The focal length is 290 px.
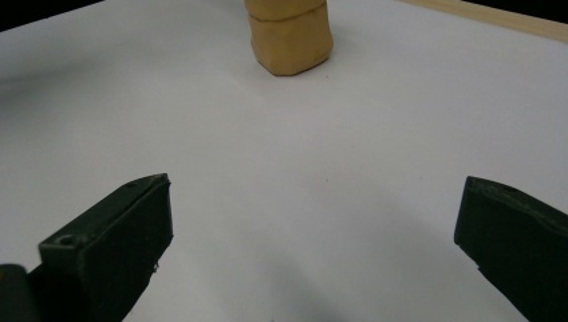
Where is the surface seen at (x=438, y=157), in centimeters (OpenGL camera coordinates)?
(11.4, 0.3, -21.1)

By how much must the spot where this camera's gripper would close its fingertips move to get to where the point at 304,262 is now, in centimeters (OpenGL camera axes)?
(0.4, -5.1, -5.9)

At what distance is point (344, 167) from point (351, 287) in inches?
3.40

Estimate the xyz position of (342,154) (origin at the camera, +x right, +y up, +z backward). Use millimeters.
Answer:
(45, 5, -223)

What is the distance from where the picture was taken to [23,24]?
1.575ft

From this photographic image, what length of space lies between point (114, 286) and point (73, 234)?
1.4cm

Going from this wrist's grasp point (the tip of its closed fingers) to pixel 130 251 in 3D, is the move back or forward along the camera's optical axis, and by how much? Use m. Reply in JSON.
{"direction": "back", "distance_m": 0.047}

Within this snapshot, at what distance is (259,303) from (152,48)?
0.346 metres

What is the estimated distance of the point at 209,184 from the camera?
218 millimetres

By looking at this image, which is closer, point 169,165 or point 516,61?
point 169,165

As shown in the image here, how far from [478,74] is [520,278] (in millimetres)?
266

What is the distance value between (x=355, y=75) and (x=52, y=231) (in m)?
0.284

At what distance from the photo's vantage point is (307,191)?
0.205 metres

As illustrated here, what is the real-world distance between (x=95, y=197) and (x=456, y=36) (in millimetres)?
384

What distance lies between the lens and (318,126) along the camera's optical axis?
0.246 m

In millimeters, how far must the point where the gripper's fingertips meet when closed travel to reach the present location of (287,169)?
107

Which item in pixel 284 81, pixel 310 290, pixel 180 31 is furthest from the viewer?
pixel 180 31

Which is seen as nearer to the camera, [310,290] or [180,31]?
[310,290]

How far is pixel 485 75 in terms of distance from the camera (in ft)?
0.880

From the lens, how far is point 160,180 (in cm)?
8.0

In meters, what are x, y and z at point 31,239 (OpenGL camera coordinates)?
(-0.177, -0.054, -0.203)

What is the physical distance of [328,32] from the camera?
29.2 centimetres

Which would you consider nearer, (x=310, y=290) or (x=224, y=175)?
(x=310, y=290)

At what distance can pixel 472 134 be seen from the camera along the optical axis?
222 mm

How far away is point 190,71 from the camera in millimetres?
325

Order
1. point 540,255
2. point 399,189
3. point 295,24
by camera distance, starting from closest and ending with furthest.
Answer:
1. point 540,255
2. point 399,189
3. point 295,24

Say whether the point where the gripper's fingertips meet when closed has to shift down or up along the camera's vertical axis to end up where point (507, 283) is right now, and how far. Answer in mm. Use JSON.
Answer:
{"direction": "down", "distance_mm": 21}
